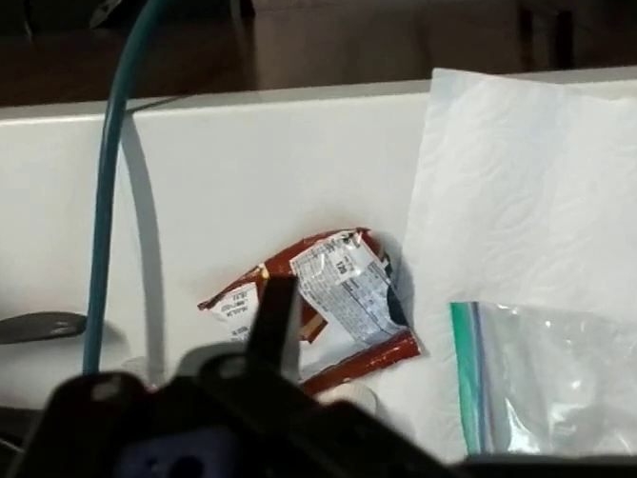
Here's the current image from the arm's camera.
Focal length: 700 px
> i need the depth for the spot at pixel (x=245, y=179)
35.8 cm
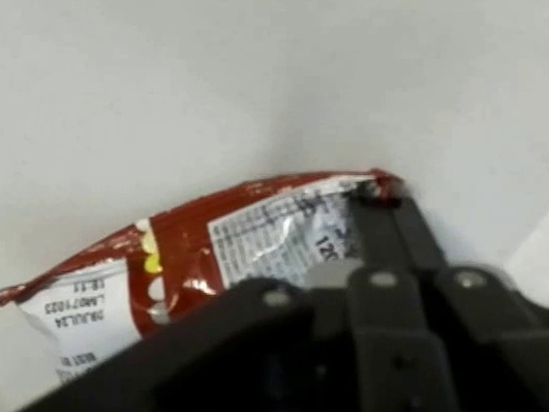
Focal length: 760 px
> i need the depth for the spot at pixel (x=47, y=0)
16.9 cm
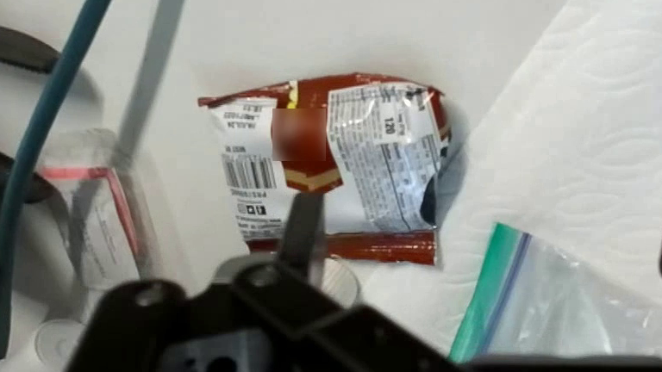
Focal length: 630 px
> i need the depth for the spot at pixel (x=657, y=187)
23.0 cm
